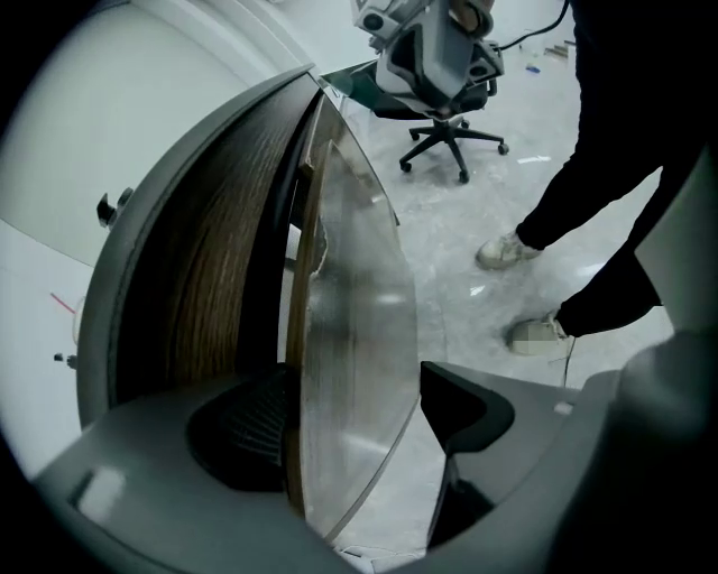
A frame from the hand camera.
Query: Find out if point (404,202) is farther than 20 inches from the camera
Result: yes
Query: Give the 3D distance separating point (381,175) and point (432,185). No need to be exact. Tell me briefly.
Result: Measured in 3D, the distance from point (381,175) to point (432,185) is 17 inches.
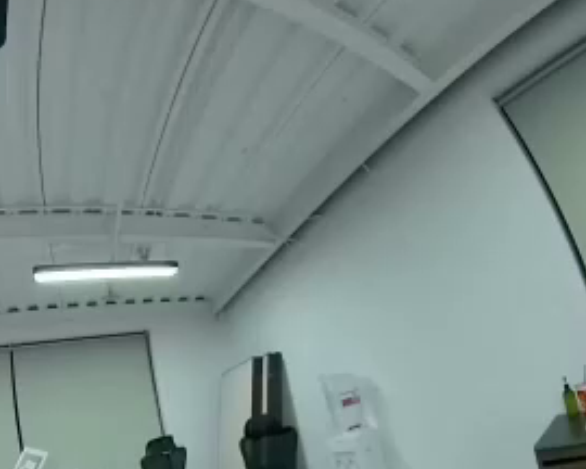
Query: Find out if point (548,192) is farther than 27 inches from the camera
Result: yes
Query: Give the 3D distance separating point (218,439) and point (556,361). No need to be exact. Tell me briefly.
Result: Measured in 3D, the distance from point (218,439) to point (556,361) is 143 inches.
